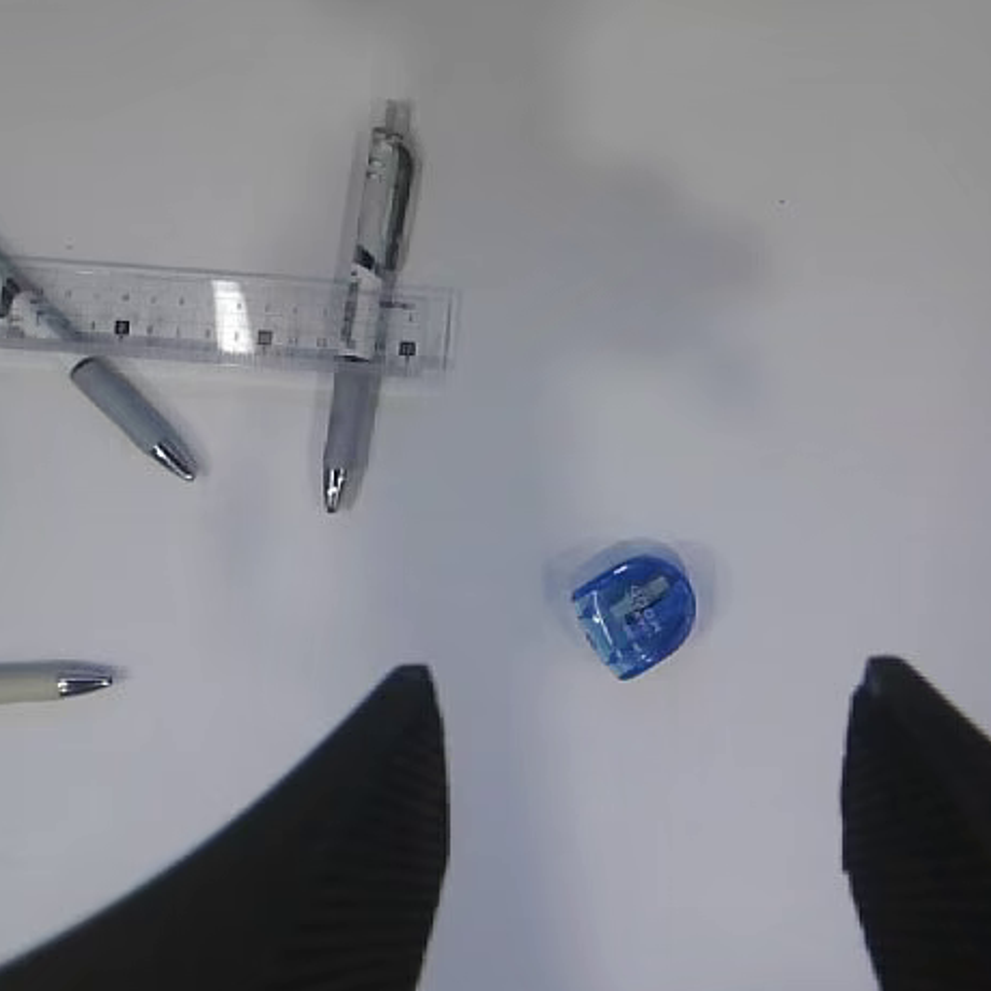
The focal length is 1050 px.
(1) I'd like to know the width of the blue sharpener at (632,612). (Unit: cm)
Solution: Looks like 4.1 cm.
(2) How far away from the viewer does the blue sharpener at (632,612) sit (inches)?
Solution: Somewhere near 14.3 in.
